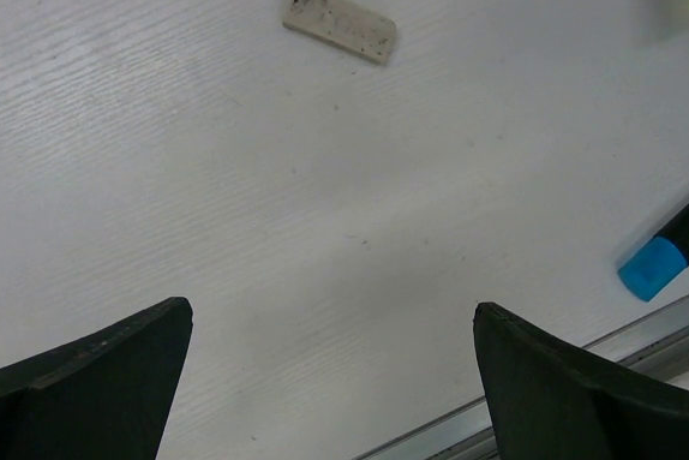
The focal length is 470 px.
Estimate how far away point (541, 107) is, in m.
0.261
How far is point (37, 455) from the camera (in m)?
0.078
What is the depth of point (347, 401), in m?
0.278
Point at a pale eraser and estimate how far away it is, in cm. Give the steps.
Location: (325, 17)
Opposite edges: (289, 2), (393, 43)
Apparent size = √((393 - 289)² + (43 - 2)²) = 112 px
Real size ≈ 5.4 cm
Depth = focal length · real size / apparent size = 470 · 5.4 / 112 = 22.7 cm
